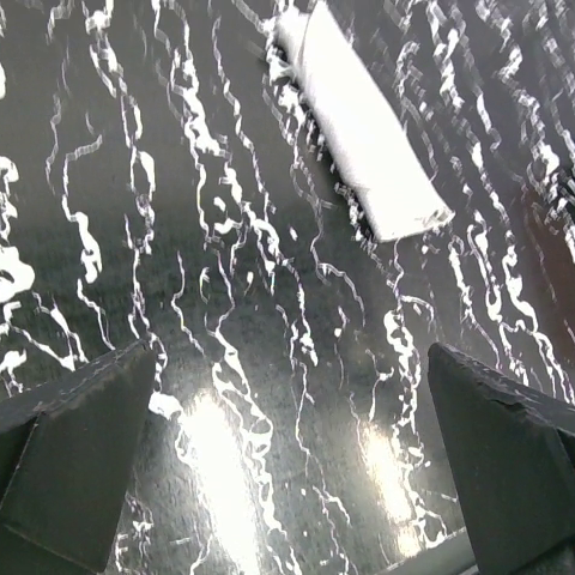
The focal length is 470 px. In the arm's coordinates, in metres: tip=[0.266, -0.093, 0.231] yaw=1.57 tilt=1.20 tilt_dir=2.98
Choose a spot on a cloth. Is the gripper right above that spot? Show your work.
Cloth: at (365, 138)
Where the gripper would land: (182, 400)
Offset right in the image ~ 0.144 m
Offset up in the image ~ 0.245 m
Image right, in the arm's axes = (cos(yaw), sin(yaw)) = (cos(1.57), sin(1.57)) = (0.001, 1.000)
Image up, in the arm's axes = (-sin(yaw), cos(yaw)) = (-1.000, 0.001)
Move = offset right * image right + offset up * image up = 0.144 * (0.001, 1.000) + 0.245 * (-1.000, 0.001) = (-0.245, 0.144) m
New position = tip + move = (0.266, -0.093) + (-0.245, 0.144) = (0.021, 0.051) m
Distance to move = sqrt((-0.245)**2 + 0.144**2) = 0.284 m
Lined up (within 0.02 m)? 0.284 >= 0.02, so no
